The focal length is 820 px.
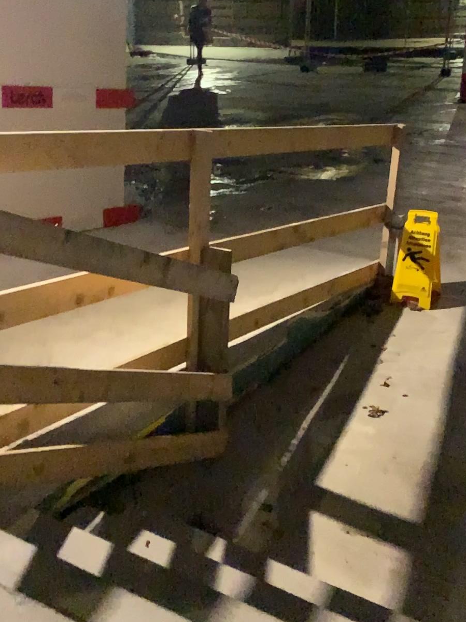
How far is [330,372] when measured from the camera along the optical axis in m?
4.74

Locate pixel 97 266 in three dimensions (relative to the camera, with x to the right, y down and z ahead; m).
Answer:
(-0.47, -0.15, 2.87)

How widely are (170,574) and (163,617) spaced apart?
1.43 ft

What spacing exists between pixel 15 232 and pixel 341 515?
191cm

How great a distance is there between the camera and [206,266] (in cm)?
365

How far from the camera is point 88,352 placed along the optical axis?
155 inches

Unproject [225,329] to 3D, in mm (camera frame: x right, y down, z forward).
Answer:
(-40, 93, 4215)

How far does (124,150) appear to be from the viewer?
3150 millimetres

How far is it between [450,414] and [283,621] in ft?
7.19

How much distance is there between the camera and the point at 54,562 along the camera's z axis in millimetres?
2324

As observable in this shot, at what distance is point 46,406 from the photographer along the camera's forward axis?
115 inches

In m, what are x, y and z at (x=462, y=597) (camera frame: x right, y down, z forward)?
(0.86, 1.07, 3.06)

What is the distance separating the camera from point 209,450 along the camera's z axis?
12.5 ft

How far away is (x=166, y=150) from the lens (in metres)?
3.38

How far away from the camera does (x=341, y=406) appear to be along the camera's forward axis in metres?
4.42
